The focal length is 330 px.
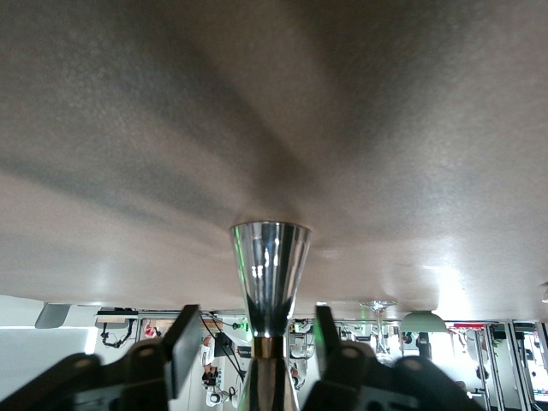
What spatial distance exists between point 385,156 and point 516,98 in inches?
1.18

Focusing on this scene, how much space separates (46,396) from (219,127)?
8.8cm

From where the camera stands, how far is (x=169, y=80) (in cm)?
6.1

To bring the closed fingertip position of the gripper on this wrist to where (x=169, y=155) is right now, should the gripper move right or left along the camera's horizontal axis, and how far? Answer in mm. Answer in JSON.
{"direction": "left", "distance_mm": 18}

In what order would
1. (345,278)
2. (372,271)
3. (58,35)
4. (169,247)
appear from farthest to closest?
(345,278)
(372,271)
(169,247)
(58,35)

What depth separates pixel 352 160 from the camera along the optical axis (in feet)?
0.292

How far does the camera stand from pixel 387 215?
0.133 meters

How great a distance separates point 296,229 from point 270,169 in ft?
0.185

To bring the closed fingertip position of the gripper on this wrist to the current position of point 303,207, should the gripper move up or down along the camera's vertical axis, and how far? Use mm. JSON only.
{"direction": "up", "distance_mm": 63}

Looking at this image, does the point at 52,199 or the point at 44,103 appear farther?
the point at 52,199

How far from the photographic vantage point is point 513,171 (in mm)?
94

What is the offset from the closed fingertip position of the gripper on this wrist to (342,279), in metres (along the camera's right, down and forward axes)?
(0.073, 0.004, 0.150)

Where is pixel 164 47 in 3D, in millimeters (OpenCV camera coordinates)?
(-18, -27, 54)

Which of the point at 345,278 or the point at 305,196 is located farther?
the point at 345,278

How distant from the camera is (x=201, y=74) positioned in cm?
6.0

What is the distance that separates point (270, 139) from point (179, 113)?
22 millimetres

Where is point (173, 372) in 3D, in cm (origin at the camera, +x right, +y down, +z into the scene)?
(-3.8, 6.1, 12.2)

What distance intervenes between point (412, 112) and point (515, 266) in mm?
234

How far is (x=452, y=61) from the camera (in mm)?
55

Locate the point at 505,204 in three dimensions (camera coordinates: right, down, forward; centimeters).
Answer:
(8.3, -0.2, 11.9)

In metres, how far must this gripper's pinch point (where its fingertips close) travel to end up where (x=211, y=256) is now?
0.070

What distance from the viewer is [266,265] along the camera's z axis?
147 millimetres

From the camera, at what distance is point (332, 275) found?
0.956 feet

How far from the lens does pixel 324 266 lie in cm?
24.6

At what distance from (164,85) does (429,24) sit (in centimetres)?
4.6

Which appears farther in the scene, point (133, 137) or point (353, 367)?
point (353, 367)

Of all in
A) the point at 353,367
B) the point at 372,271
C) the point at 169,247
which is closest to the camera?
the point at 353,367
